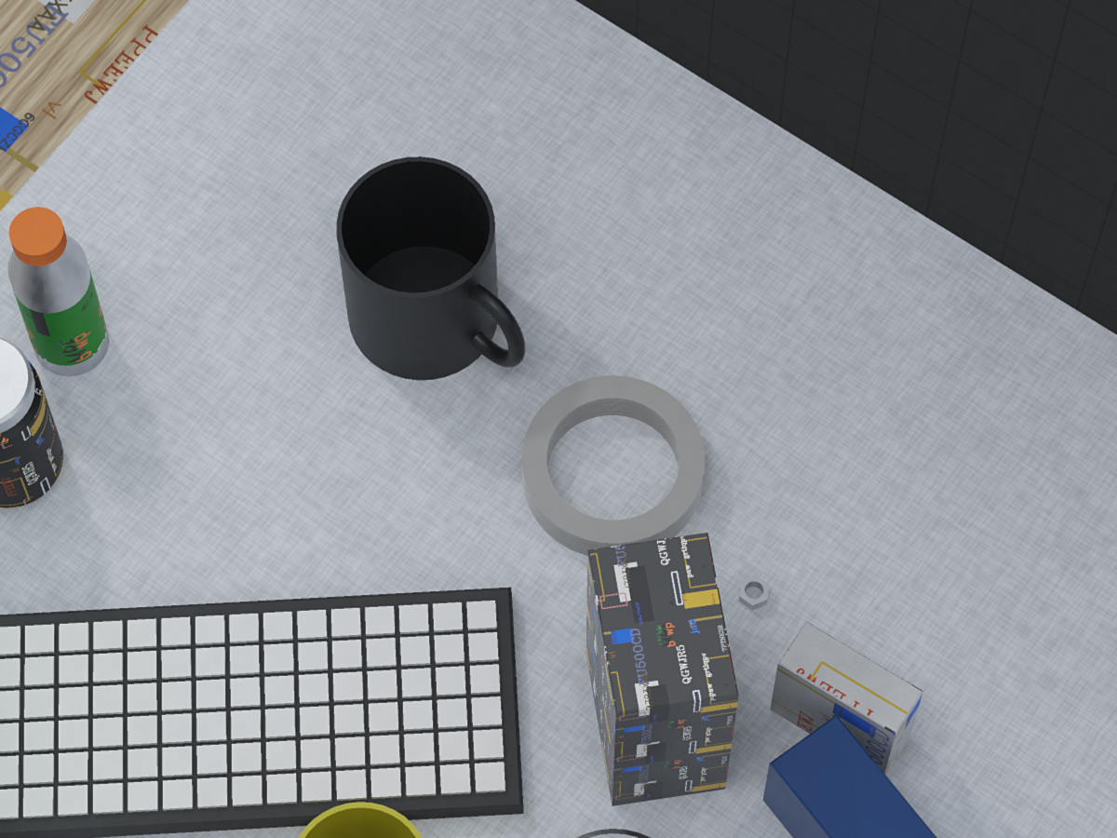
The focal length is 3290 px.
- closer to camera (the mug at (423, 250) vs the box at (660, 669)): The box
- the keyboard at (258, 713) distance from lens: 1.8 m
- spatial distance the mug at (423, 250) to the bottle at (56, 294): 0.2 m
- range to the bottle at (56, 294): 1.8 m
